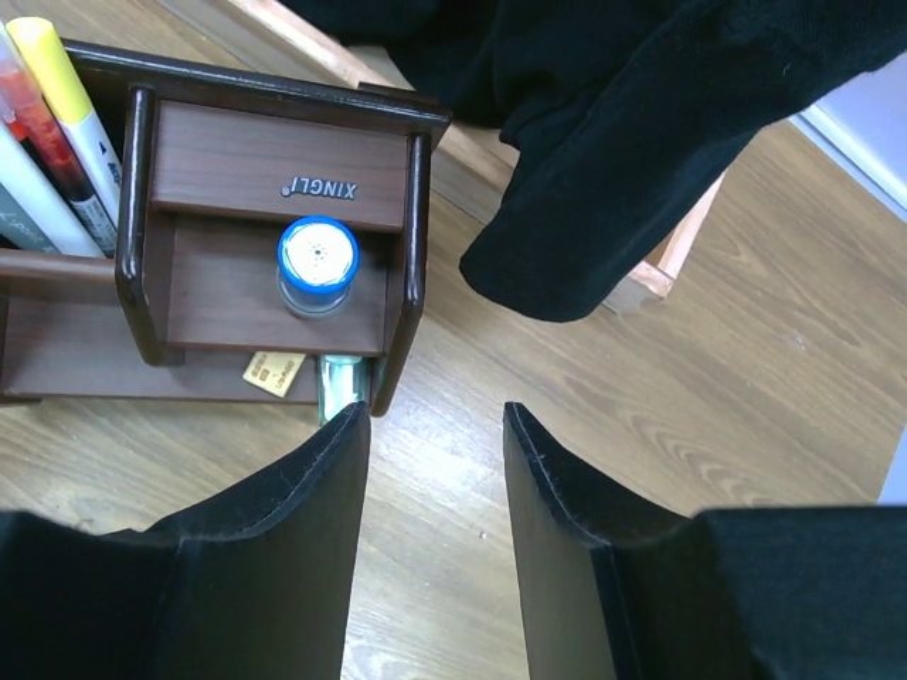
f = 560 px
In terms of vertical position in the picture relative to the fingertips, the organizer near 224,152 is further up.
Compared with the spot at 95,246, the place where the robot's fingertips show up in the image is lower.
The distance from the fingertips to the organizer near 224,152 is 13.4 centimetres.
